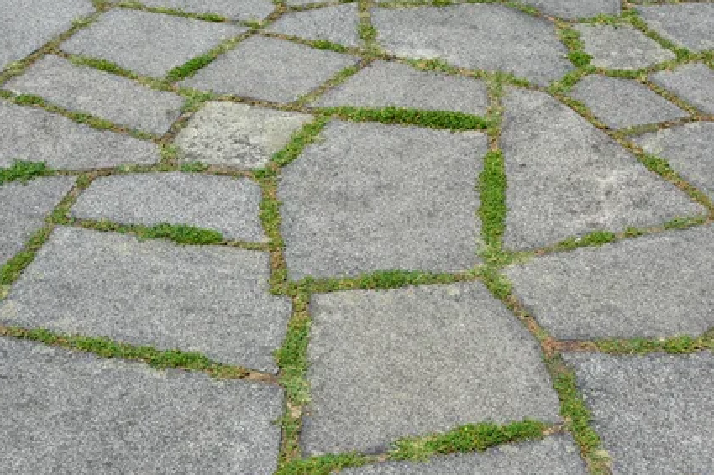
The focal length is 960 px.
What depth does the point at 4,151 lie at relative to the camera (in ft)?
9.44

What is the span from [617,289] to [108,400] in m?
1.28

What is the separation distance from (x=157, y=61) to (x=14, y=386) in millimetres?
1564

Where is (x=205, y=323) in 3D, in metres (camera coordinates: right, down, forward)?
(-0.36, 0.21, 2.30)

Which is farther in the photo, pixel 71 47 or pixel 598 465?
pixel 71 47

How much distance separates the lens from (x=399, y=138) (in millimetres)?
3007

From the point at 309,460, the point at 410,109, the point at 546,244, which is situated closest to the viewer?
the point at 309,460

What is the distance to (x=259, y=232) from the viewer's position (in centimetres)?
260

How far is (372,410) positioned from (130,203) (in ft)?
3.27

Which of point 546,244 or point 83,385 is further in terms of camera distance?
point 546,244

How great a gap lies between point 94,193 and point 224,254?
0.47 m

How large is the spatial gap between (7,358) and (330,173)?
3.53ft

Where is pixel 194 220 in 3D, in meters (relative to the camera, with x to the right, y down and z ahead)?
(-0.45, -0.05, 2.63)

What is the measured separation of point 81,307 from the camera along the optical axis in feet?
7.64

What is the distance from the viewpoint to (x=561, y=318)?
236cm

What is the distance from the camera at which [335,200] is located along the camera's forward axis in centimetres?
273

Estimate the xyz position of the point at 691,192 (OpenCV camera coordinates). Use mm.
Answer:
(979, -133, 2817)

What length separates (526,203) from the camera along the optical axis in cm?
275

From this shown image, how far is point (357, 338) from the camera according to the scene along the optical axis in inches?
89.8

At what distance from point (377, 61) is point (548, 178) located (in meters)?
0.88

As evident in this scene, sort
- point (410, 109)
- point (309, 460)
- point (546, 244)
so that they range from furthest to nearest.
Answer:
point (410, 109), point (546, 244), point (309, 460)

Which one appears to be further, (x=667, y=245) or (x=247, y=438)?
(x=667, y=245)

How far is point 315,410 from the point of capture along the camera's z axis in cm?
210
